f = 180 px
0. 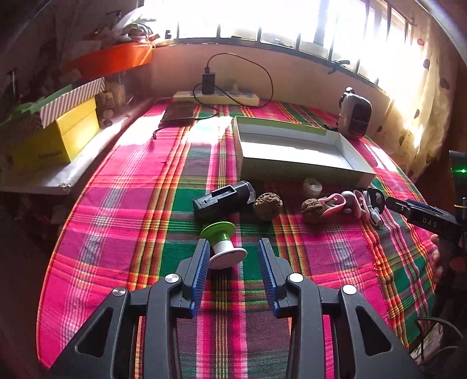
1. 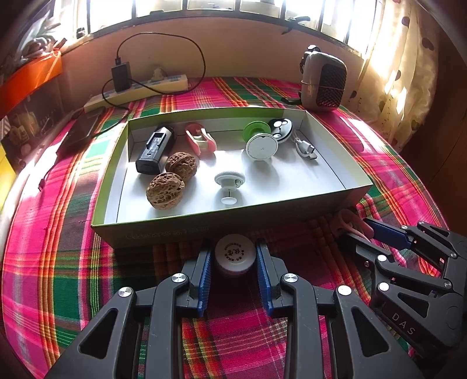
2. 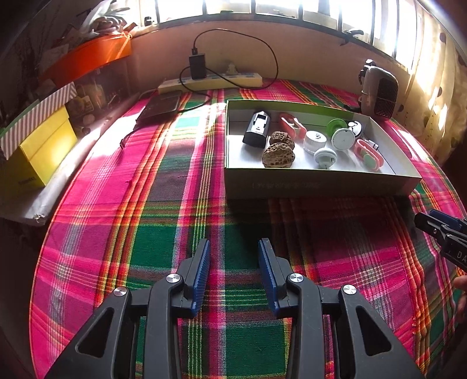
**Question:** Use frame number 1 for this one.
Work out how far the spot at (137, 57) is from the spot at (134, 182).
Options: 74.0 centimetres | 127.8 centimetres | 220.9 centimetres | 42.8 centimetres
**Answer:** 42.8 centimetres

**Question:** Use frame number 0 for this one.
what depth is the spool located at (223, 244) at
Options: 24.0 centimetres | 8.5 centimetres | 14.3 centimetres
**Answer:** 14.3 centimetres

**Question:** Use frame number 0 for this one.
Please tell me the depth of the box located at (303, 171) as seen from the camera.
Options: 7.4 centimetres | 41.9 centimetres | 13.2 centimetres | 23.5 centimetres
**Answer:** 23.5 centimetres

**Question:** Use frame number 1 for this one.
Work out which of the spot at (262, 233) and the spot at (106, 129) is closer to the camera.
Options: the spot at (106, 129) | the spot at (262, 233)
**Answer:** the spot at (262, 233)

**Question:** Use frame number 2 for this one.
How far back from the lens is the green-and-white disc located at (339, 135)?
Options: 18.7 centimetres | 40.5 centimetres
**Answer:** 18.7 centimetres

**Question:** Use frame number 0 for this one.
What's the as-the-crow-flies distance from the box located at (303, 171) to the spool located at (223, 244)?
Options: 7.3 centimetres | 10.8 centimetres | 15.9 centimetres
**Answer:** 15.9 centimetres

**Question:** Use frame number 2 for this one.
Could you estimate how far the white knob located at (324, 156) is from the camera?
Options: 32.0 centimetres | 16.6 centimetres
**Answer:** 16.6 centimetres

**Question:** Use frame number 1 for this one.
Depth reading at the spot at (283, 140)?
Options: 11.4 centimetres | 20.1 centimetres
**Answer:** 20.1 centimetres

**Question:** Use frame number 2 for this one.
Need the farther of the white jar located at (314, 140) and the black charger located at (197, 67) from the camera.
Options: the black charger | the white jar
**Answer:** the black charger

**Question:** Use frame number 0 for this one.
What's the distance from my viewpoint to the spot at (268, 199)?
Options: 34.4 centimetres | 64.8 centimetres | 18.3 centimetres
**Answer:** 18.3 centimetres

